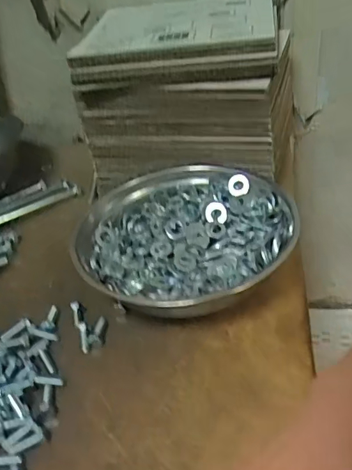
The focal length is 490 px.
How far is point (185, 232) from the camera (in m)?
0.469
